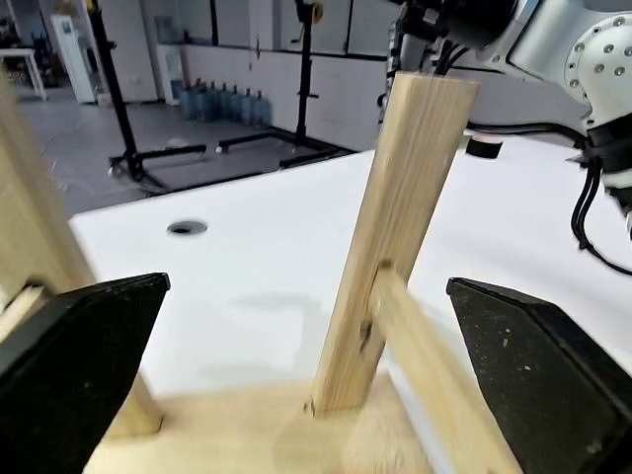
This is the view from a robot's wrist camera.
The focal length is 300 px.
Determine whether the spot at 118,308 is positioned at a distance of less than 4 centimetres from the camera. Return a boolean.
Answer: False
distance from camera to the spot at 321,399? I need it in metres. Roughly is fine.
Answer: 0.21 metres
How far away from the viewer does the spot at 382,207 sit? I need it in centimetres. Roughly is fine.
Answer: 15 centimetres
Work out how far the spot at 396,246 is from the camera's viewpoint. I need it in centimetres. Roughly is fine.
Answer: 16 centimetres
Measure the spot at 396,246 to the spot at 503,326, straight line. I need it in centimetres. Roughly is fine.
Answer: 9 centimetres
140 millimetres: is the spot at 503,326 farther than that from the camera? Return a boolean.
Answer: False
